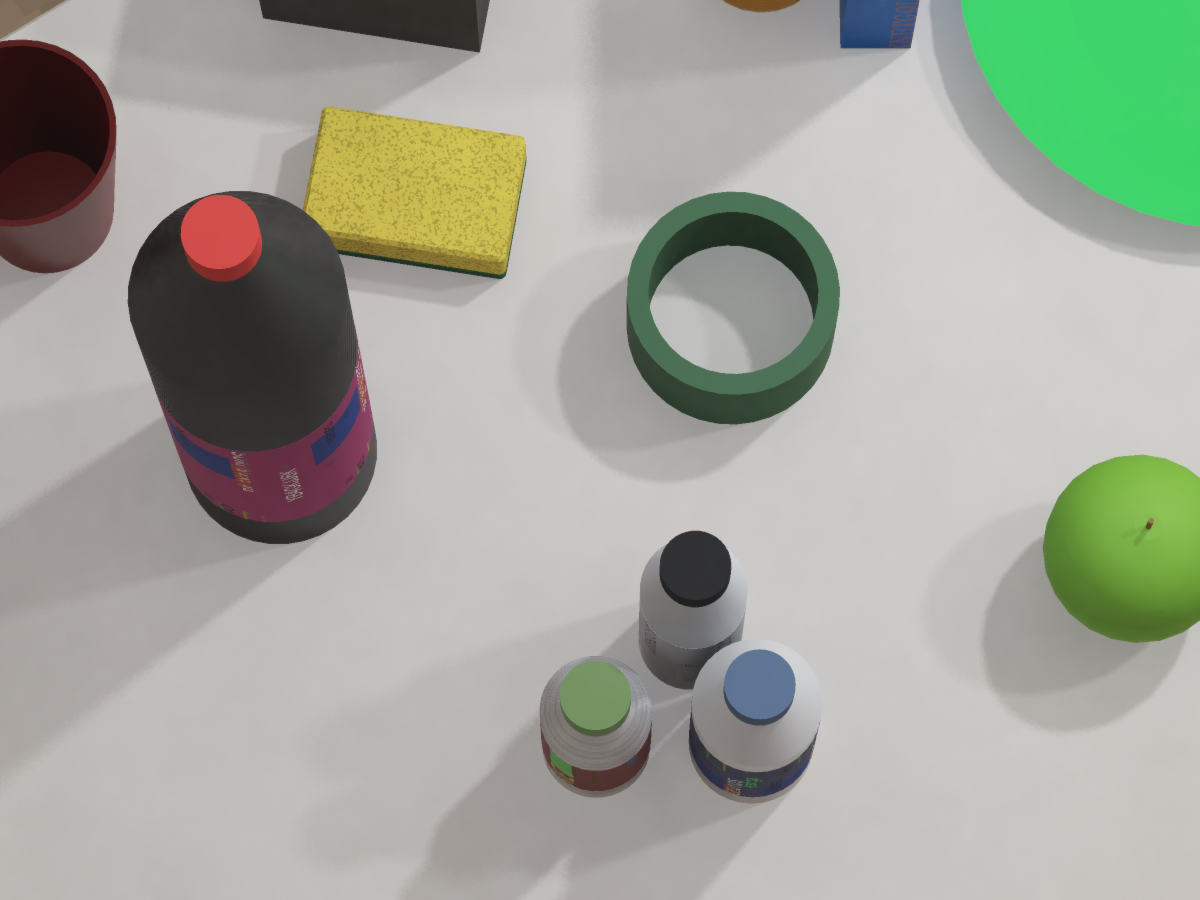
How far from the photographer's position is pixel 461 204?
6.357ft

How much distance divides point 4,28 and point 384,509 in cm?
115.0

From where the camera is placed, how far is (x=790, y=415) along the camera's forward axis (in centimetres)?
193.9

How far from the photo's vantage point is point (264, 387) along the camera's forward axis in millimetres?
1697

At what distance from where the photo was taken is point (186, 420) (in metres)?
1.757

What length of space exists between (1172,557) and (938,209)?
21.9cm

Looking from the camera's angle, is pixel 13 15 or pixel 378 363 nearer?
pixel 378 363

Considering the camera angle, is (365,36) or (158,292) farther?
(365,36)

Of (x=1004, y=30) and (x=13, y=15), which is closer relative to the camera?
(x=1004, y=30)

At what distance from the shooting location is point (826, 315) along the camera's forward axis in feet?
6.240

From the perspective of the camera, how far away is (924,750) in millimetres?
1897

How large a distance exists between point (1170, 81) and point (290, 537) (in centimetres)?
46.0

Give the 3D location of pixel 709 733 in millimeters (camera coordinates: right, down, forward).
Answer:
(47, 120, 1811)

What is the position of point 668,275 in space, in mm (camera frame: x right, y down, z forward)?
(31, -80, 1958)

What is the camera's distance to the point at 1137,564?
1.843 meters

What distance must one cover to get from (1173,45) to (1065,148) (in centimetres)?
7.9

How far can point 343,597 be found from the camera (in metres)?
1.917
